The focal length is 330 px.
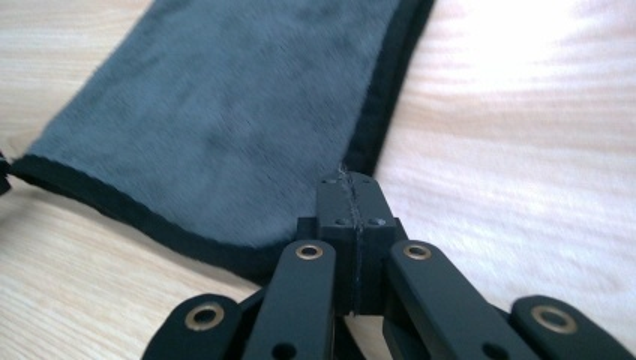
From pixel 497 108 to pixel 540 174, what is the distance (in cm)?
3.4

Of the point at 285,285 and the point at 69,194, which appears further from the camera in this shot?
the point at 69,194

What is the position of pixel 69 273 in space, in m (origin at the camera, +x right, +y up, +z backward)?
(-0.120, -0.046, -0.157)

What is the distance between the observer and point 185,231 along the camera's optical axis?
14.1 centimetres

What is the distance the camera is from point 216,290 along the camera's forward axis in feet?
0.387

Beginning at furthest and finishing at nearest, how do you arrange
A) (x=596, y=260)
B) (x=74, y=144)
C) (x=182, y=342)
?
(x=74, y=144) > (x=596, y=260) > (x=182, y=342)

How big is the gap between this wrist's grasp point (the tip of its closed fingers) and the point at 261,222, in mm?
37

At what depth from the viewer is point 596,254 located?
0.345 feet

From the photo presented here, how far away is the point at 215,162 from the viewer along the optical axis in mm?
165

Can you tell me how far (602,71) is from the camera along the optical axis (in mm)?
133

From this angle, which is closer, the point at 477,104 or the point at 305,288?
the point at 305,288

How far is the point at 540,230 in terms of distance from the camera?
11.3 centimetres

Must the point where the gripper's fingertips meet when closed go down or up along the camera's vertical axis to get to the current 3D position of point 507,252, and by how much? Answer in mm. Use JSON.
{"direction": "down", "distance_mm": 19}

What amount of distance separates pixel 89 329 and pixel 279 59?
6.26 inches

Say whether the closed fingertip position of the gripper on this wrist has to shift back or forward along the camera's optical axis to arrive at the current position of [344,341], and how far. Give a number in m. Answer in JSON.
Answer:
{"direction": "back", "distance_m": 0.024}

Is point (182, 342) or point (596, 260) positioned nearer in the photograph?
point (182, 342)

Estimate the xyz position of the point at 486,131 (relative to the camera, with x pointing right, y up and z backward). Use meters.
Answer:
(0.070, 0.020, -0.134)

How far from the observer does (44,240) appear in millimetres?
172

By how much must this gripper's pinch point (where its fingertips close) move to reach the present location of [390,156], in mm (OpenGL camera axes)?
(23, 16, -29)

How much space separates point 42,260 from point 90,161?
5.6 centimetres

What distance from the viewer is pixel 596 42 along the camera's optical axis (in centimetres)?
13.9

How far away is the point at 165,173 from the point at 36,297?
84mm

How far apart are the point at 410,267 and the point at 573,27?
0.151 m

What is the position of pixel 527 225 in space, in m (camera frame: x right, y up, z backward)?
(0.074, -0.016, -0.114)

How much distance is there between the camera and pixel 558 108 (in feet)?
0.428

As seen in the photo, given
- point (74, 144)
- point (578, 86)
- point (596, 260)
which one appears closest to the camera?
point (596, 260)

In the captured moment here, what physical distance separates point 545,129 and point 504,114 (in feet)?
0.052
